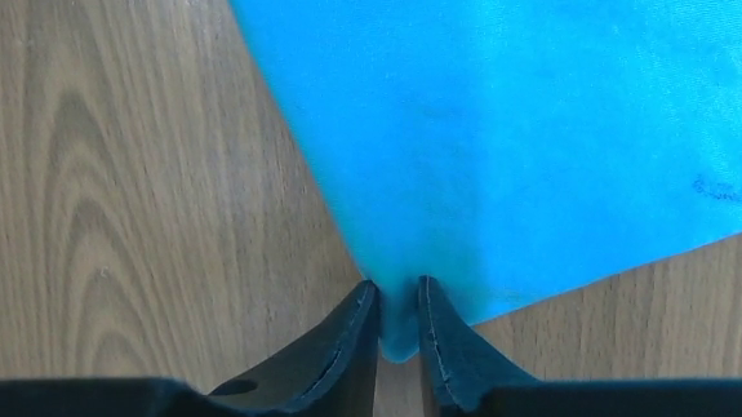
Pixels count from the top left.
From the wrist camera view, is the cloth at (537, 105) on the gripper's left side?
no
For this image, determine the depth of the cloth at (537, 105). Use centimeters. Tell me briefly.
From the lens, the cloth at (537, 105) is about 13.9 cm away.
